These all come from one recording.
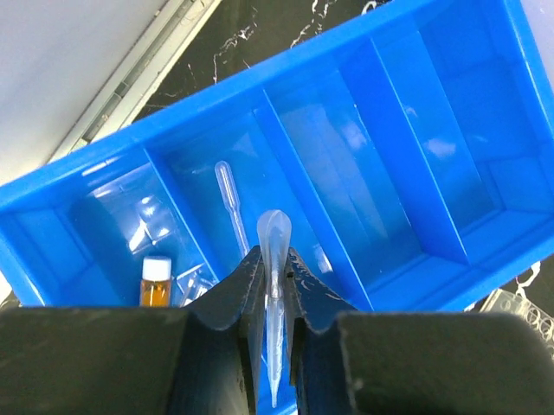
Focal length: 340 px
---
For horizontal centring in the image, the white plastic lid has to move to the right.
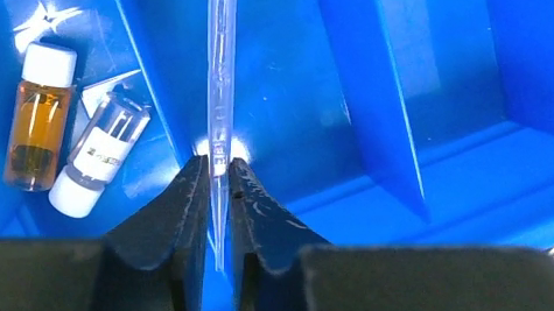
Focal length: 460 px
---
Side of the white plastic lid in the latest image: left.
